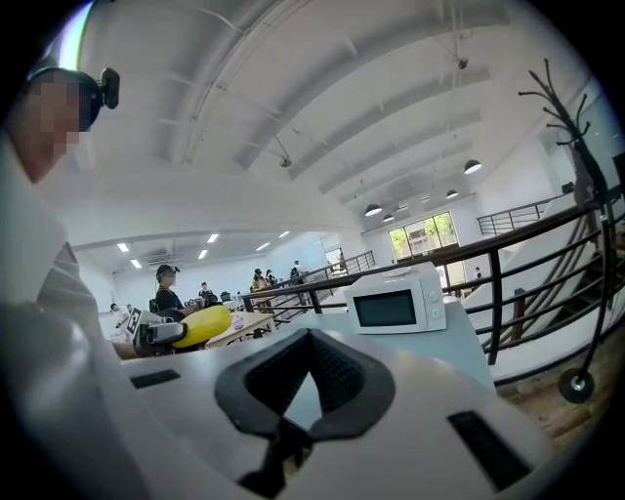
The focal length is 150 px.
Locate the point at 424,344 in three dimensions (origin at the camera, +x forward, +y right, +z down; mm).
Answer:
(432, 429, 340)

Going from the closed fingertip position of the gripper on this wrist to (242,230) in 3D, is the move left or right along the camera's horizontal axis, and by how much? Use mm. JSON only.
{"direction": "left", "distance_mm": 1302}

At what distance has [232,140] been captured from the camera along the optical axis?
202.1 centimetres

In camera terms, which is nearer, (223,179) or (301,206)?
(223,179)

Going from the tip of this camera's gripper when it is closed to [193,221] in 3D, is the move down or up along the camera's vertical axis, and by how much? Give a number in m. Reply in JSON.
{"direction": "up", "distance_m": 0.602}

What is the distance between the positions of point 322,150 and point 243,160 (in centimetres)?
181.2

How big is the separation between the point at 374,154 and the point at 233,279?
6.71 m

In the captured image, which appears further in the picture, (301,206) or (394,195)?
(394,195)

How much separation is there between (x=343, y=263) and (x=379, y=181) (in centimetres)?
333.6

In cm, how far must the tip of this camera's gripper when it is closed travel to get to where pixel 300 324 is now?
107.7

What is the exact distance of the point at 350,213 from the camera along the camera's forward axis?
6225mm

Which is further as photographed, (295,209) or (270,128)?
(295,209)

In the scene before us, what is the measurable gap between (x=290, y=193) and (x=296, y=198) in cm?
21.6

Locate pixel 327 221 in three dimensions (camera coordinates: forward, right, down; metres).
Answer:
(4.784, 0.531, -1.117)

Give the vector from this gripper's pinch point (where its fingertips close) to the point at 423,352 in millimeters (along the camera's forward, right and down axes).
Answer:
(289, 405, 292)

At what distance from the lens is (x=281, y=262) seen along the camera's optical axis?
602.2 cm

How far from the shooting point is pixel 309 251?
565.3 centimetres

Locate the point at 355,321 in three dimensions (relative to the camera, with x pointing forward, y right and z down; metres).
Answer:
(0.677, 0.219, 0.328)

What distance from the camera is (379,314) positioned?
602 millimetres

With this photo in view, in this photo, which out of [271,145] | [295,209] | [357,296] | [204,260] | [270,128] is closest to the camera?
[357,296]

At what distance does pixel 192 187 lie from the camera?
201.7 cm

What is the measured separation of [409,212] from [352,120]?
478.8 centimetres

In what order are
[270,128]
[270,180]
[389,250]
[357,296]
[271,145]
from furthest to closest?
1. [389,250]
2. [270,180]
3. [271,145]
4. [270,128]
5. [357,296]

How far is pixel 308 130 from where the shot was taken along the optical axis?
241.9 centimetres

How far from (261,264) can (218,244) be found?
1.95 meters

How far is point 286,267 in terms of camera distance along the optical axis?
594.6 cm

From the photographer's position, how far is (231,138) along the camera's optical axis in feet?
6.48
